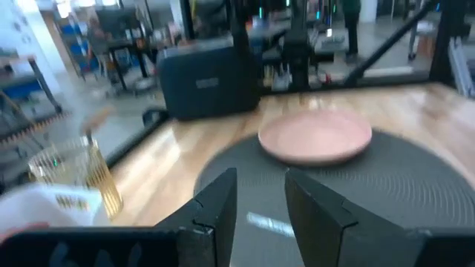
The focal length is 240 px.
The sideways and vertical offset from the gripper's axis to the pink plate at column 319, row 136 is 13.7cm to the right and 9.9cm down.
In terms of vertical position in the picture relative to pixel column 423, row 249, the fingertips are further up.
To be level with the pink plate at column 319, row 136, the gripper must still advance 32.5cm.
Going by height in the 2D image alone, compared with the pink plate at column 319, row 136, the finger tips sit lower.
